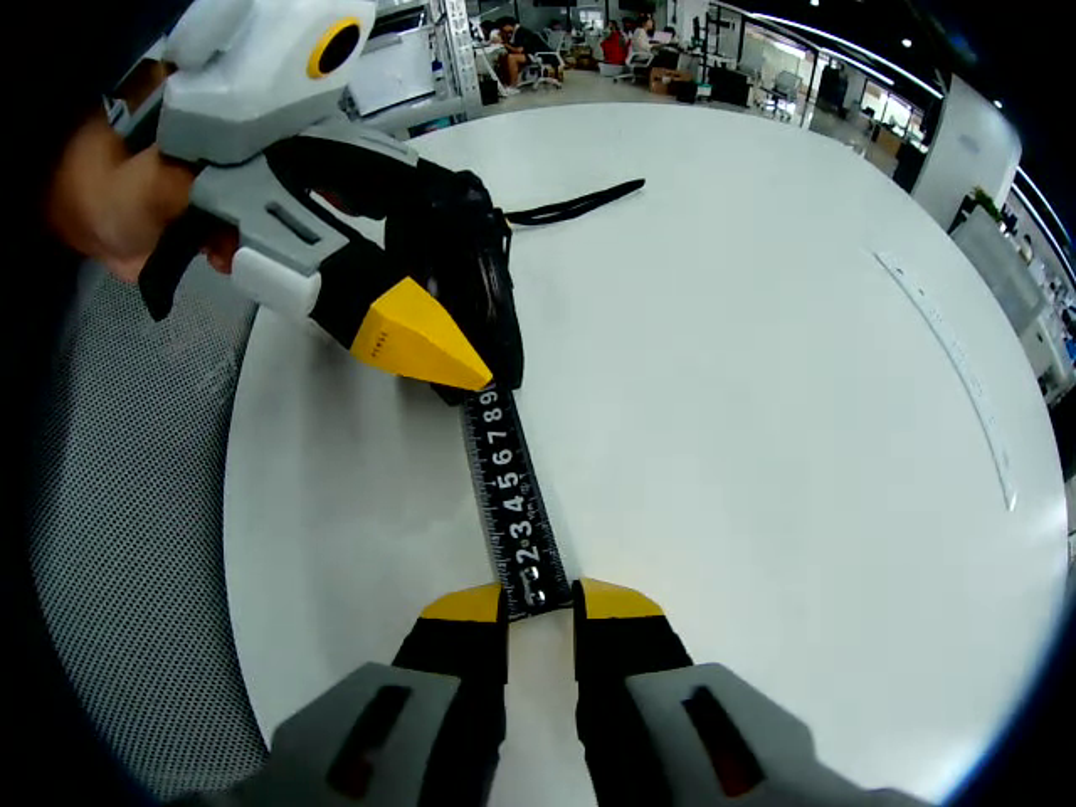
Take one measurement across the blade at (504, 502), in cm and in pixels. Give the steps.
True size ≈ 2.3 cm
Edges: (479, 509), (539, 494)
Size in pixels = √((539 - 479)² + (509 - 494)²) = 62 px
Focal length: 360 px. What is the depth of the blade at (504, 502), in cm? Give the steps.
Depth = focal length × true size / size in pixels = 360 × 2.3 / 62 = 13.4 cm
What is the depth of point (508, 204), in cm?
24.5
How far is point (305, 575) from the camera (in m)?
0.13
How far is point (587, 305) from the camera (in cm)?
18.7
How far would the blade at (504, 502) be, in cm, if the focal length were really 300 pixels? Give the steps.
Depth = focal length × true size / size in pixels = 300 × 2.3 / 62 = 11.1 cm
